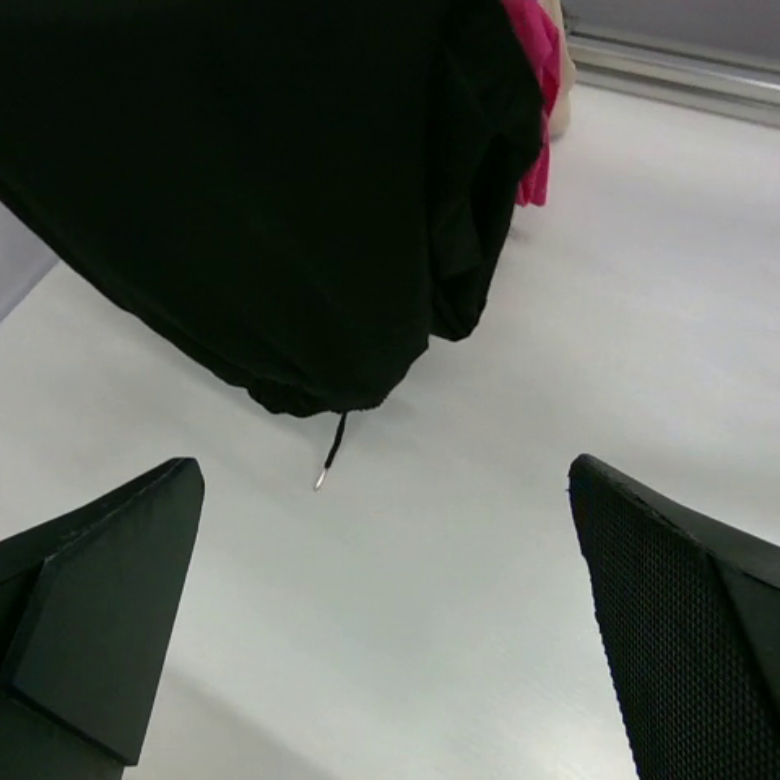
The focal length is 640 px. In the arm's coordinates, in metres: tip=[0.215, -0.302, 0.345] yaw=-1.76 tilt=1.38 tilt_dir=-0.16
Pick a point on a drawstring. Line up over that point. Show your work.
Drawstring: pixel (330, 455)
Where the gripper would land: (471, 649)
Gap right in the picture: about -0.103 m
Gap up in the picture: about 0.147 m
Picture right, in the arm's axes = (cos(yaw), sin(yaw)) = (cos(-1.76), sin(-1.76)) = (-0.188, -0.982)
Picture up, in the arm's axes = (-sin(yaw), cos(yaw)) = (0.982, -0.188)
Move = gap right * picture right + gap up * picture up = -0.103 * (-0.188, -0.982) + 0.147 * (0.982, -0.188) = (0.164, 0.074) m
Goal = tip + move = (0.215, -0.302) + (0.164, 0.074) = (0.379, -0.228) m
Distance to move = sqrt(0.164^2 + 0.074^2) = 0.180 m
Lined up already (within 0.02 m)? 0.180 >= 0.02, so no
